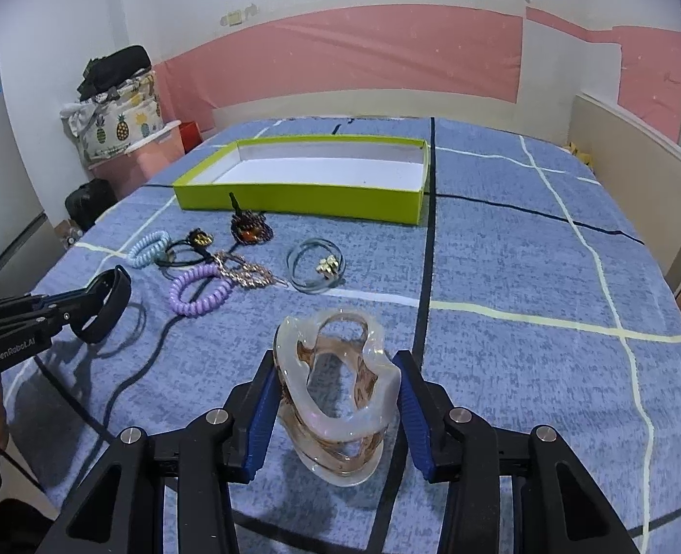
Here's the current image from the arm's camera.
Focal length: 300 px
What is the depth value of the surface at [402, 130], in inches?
17.8
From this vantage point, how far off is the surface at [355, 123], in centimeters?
49.6
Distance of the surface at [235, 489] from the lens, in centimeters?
10.7
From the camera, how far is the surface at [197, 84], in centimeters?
146.3
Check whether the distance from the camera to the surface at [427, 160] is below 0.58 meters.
Yes.
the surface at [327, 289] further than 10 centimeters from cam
Yes.
